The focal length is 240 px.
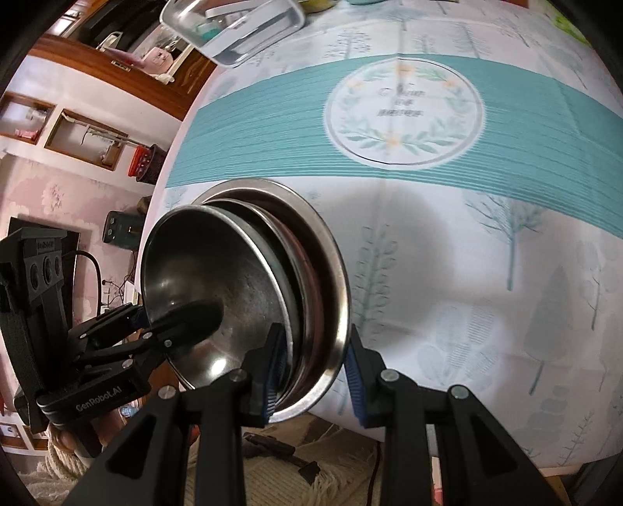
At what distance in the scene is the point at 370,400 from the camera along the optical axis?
0.07 m

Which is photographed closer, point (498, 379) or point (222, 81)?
point (498, 379)

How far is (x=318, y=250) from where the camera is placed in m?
0.11

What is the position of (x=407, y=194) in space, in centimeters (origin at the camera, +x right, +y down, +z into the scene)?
(9.0, -6.9, 20.4)

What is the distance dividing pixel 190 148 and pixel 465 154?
506 mm

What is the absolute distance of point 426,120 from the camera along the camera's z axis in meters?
0.20

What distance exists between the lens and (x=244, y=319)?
146 mm

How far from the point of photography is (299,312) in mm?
104

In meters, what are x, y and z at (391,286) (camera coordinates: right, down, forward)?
(0.069, 0.016, 0.202)

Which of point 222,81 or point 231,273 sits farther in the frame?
point 222,81

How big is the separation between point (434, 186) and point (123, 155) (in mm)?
1717

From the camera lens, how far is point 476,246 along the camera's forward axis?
6.66 inches

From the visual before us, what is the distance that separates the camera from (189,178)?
39.5 cm

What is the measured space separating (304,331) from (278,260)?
3.4cm

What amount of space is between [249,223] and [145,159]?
4.779ft

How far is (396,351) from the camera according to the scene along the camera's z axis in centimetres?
19.1

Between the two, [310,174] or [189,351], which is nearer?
[189,351]

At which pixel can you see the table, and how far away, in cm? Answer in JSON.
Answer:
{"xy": [486, 272], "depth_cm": 16.2}
